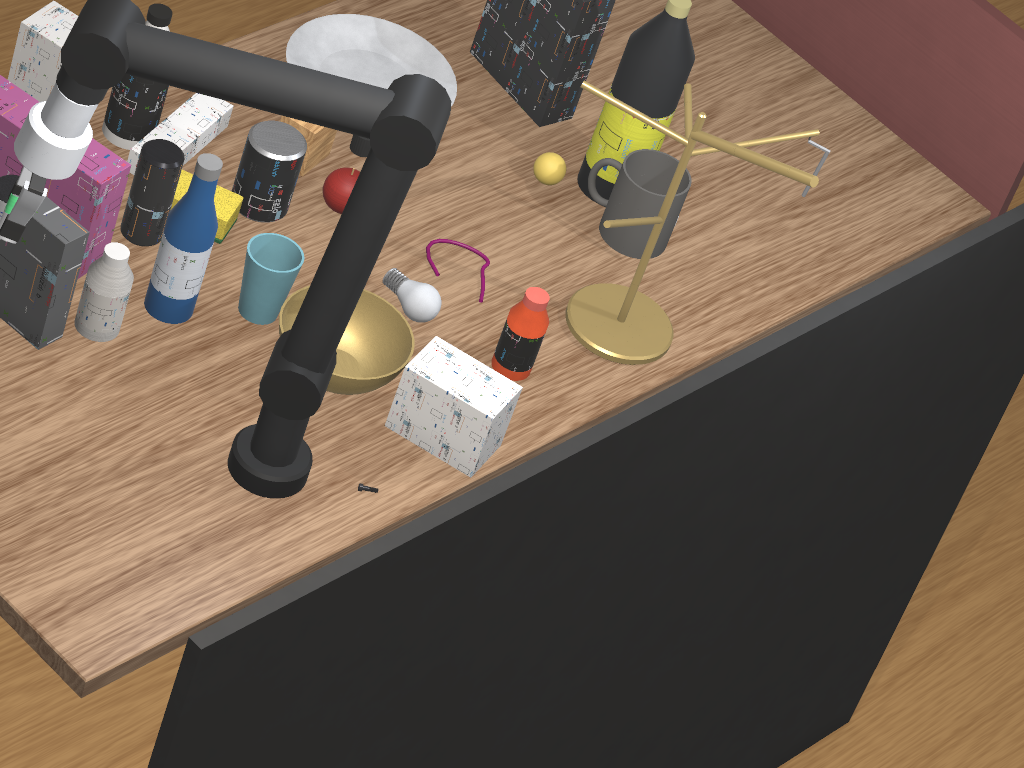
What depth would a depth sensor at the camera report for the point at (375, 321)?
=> 4.44 m
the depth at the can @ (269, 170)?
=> 4.51 m
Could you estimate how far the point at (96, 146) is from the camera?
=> 4.35 m
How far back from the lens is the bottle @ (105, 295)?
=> 4.28 m
